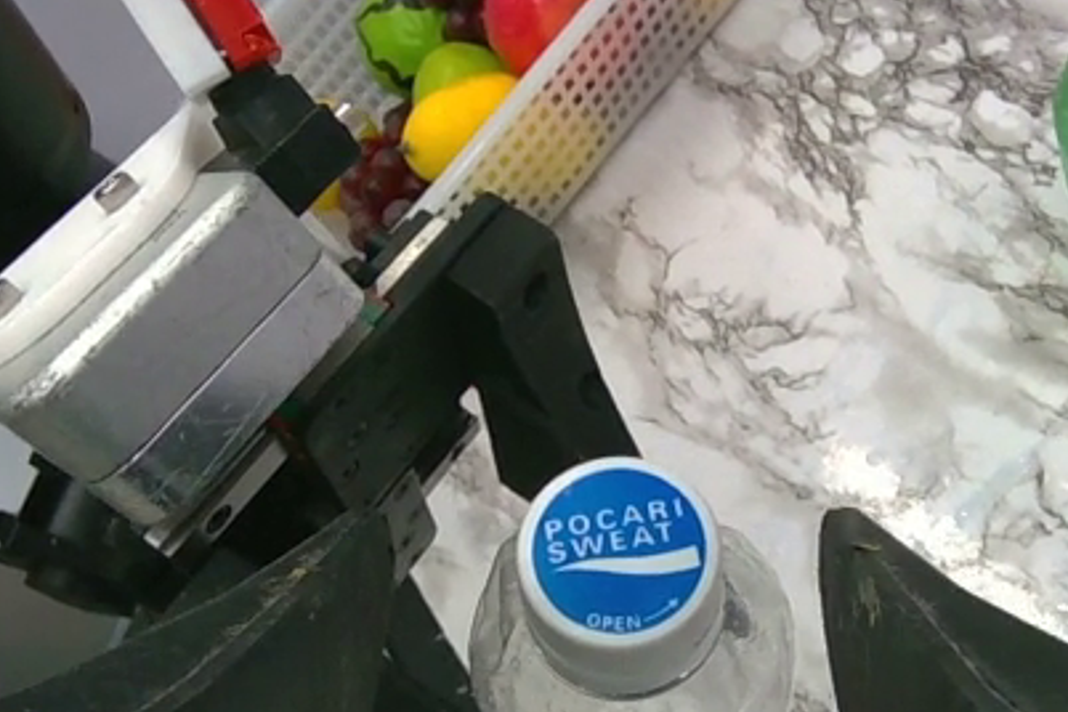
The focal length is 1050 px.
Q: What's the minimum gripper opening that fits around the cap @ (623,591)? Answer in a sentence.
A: In reality, the cap @ (623,591) is 2.7 cm wide.
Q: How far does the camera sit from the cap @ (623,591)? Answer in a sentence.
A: The cap @ (623,591) appears at a camera distance of 14.3 cm.
